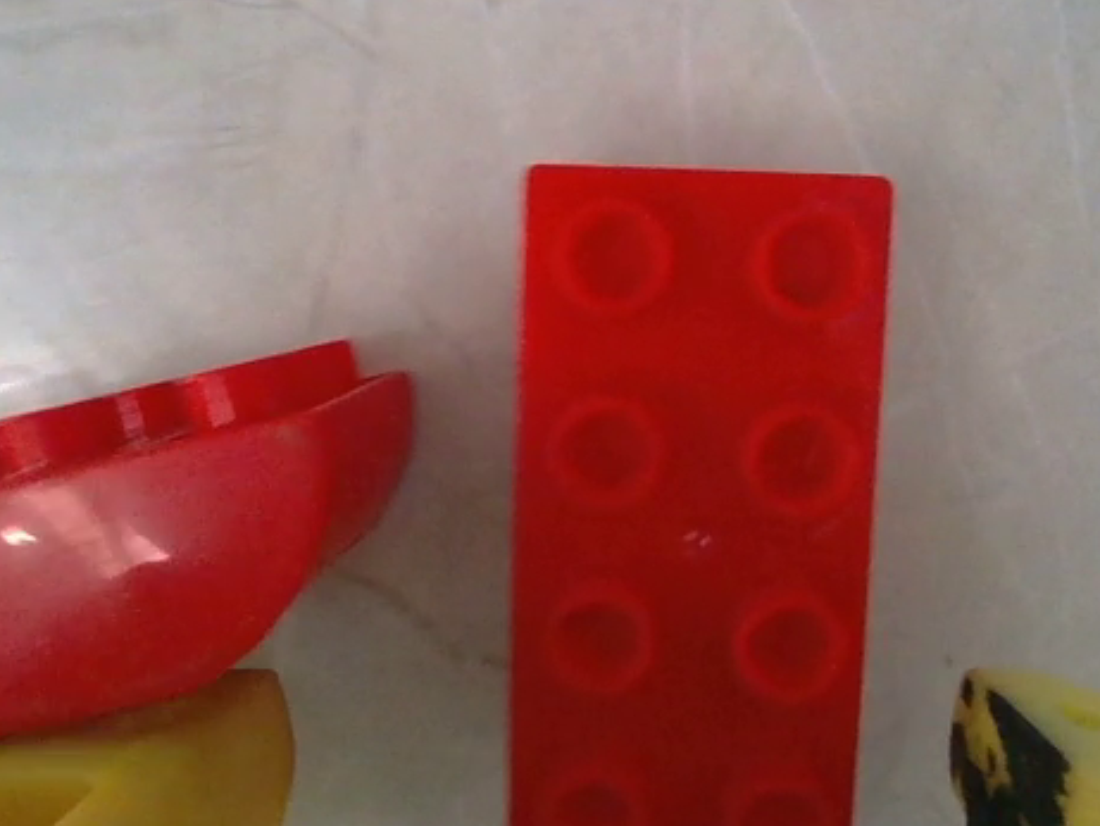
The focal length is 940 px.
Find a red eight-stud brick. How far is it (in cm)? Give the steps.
Position in the image: (701, 508)
Edge pixels: (515, 514), (872, 528)
Size in the image = √((872 − 515)² + (528 − 514)²) = 357 px
Physical size ≈ 3.1 cm
Distance = focal length × physical size / size in the image = 940 × 3.1 / 357 = 8.2 cm
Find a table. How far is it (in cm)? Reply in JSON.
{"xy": [1094, 79], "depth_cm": 9.6}
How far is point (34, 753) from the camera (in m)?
0.073
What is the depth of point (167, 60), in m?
0.097
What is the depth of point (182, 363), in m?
0.100
